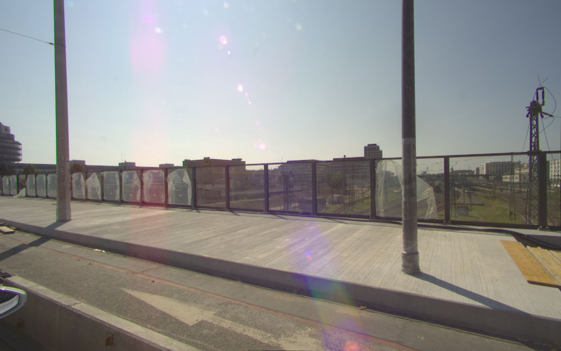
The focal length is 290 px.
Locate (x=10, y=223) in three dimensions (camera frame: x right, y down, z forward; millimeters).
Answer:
(-9984, 1510, 10593)

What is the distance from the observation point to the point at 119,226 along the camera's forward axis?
8556 millimetres

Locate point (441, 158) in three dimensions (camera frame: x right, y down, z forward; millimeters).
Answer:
(4471, -581, 7966)

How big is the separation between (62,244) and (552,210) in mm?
12273

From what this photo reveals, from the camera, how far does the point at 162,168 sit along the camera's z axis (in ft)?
47.2

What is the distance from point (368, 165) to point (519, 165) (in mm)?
3719

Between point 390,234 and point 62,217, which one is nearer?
point 390,234

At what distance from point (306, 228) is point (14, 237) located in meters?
8.69

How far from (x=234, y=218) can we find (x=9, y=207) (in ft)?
43.6

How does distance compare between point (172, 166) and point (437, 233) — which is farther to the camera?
point (172, 166)

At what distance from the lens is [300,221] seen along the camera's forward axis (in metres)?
8.71

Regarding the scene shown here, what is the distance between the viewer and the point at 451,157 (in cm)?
785

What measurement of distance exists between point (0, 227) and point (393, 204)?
13.2 metres

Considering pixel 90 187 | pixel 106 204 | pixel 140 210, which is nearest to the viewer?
pixel 140 210

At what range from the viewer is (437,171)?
8015 mm

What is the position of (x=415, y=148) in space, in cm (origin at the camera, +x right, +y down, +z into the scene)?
(194, -44, 412)

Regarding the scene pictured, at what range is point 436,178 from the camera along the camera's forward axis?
26.3ft

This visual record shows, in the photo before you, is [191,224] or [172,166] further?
[172,166]

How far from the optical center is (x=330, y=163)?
9674 millimetres

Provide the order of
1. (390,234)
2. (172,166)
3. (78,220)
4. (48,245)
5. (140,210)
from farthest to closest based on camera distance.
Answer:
(172,166), (140,210), (78,220), (48,245), (390,234)

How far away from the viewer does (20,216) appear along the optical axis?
1116cm

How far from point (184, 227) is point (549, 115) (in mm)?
19908

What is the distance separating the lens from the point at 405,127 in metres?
4.18
